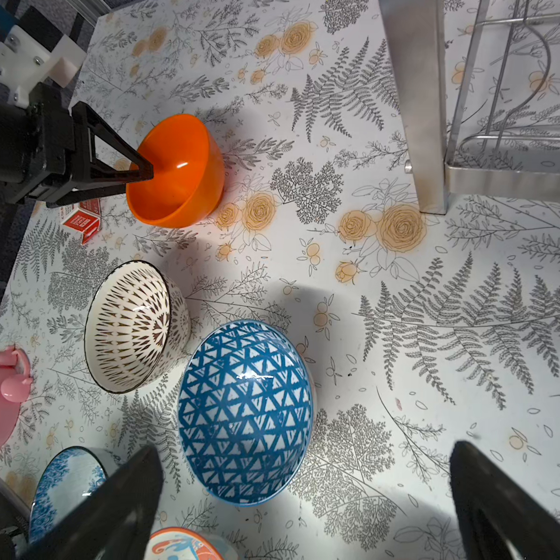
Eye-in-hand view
(1) For this image, determine the depth of the blue triangle bowl @ [244, 411]. Answer in a sentence.
Solution: The camera is 26.8 centimeters from the blue triangle bowl @ [244, 411].
(2) Am I right that the blue triangle bowl @ [244, 411] is wider than 20 centimeters?
Solution: no
